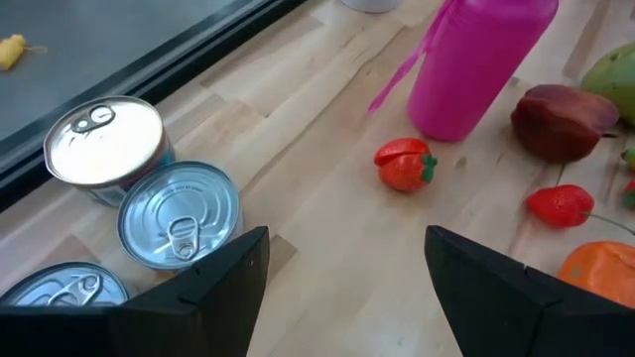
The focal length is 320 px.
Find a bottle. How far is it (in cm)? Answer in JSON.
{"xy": [483, 34], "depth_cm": 21.8}
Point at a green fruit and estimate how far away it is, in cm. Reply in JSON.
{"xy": [609, 78], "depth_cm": 32.2}
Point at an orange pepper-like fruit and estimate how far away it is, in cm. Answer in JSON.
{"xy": [598, 267], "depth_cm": 21.5}
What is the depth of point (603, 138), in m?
0.334
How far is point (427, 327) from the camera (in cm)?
23.1
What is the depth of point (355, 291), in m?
0.241
